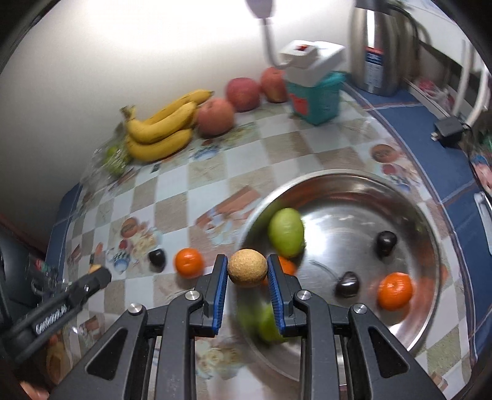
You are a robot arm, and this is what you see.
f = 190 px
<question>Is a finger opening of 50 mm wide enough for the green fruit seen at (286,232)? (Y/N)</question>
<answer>Y</answer>
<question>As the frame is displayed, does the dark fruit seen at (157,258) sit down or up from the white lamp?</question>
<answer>down</answer>
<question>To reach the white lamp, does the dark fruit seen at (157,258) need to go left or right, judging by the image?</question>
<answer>right</answer>
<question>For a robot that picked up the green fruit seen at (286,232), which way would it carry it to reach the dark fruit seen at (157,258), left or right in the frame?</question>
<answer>left</answer>
